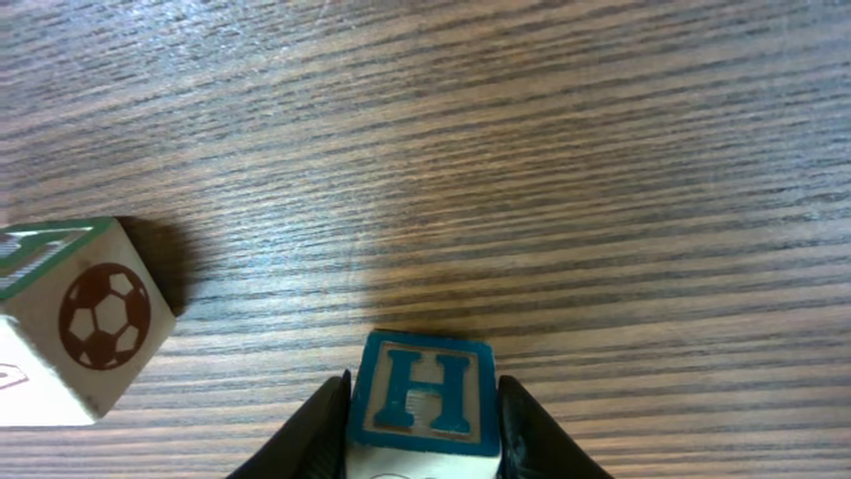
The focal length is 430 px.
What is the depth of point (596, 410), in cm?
11.5
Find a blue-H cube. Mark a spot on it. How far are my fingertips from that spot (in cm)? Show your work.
Where the fingertips would meet: at (420, 397), depth ≈ 9.5 cm
Blue-H cube: at (423, 425), depth ≈ 7.8 cm
Forward = object depth - fingertip depth = 7.8 - 9.5 = -1.7 cm
Right of the fingertips ≈ 0.1 cm
Down from the fingertips ≈ -0.1 cm
Distance = √(forward² + right² + down²) = √((-1.7)² + 0.1² + (-0.1)²) = 1.7 cm
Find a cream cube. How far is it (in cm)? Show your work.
Position in the image: (87, 318)
Edges: (87, 220), (87, 423)
Size in pixels = 423 - 220 = 203 px
Actual size ≈ 4.1 cm
Depth = focal length × actual size / size in pixels = 430 × 4.1 / 203 = 8.7 cm
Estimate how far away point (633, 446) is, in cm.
12.2
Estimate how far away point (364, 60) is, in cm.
7.1
